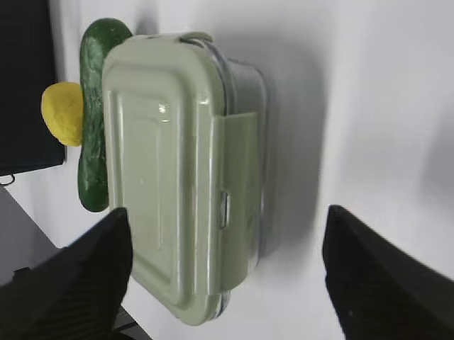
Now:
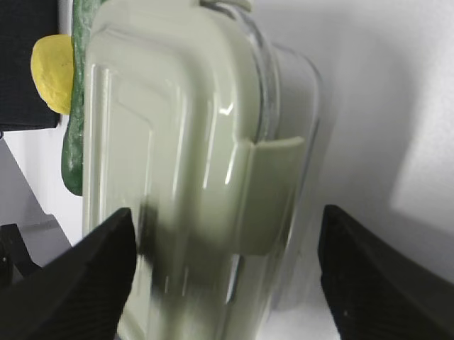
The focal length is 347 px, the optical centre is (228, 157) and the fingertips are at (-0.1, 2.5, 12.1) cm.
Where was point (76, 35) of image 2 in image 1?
[85, 77]
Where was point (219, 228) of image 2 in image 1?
[208, 178]
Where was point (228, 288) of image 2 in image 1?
[221, 215]
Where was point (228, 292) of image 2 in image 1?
[222, 219]
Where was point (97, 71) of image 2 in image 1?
[112, 95]
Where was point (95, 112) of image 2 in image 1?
[113, 124]
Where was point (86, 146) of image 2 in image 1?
[108, 152]
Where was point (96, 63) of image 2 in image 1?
[111, 89]
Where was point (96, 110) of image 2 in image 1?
[114, 122]
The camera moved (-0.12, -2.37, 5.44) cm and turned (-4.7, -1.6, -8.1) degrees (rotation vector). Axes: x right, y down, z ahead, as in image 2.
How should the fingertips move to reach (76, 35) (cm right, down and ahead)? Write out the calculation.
In image 1: (85, 77)
Lens distortion: small
Without the rotation = (85, 77) rotated by (4.7, 1.6, 8.1) degrees = (108, 28)
Disparity in x = 108 − 76 = 32 px
Pixels from centre = 108 − 228 = -120 px
Depth = (focal length × move right − pixels from centre × move ahead) / disparity = (347 × (-0.12) − (-120) × 5.44) / 32 = (-41.64 − (-652.8)) / 32 = 611.16 / 32 = 19.1 cm
Right of the camera = (x − centre x) × depth / focal length = (76 − 228) × 19.1 / 347 = -8.4 cm
Down from the camera = (y − centre y) × depth / focal length = (35 − 157) × 19.1 / 347 = -6.7 cm
Offset = (right, down, depth) − fingertips = (-8.4, -6.7, 19.1) − (-0.1, 2.5, 12.1) = (-8.3, -9.2, 7.0) cm
Between the fingers? no
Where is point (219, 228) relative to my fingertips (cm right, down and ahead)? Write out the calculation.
In image 1: (208, 178)
Lens distortion: small
Without the rotation = (208, 178) rotated by (4.7, 1.6, 8.1) degrees = (217, 147)
Disparity in y = 147 − 228 = -81 px
Pixels from centre = 147 − 157 = -10 px
Depth = (focal length × move down − pixels from centre × move ahead) / disparity = (347 × (-2.37) − (-10) × 5.44) / (-81) = (-822.39 − (-54.4)) / (-81) = -767.99 / (-81) = 9.5 cm
Right of the camera = (x − centre x) × depth / focal length = (219 − 228) × 9.5 / 347 = -0.2 cm
Down from the camera = (y − centre y) × depth / focal length = (228 − 157) × 9.5 / 347 = 1.9 cm
Offset = (right, down, depth) − fingertips = (-0.2, 1.9, 9.5) − (-0.1, 2.5, 12.1) = (-0.1, -0.6, -2.6) cm
Between the fingers? maybe
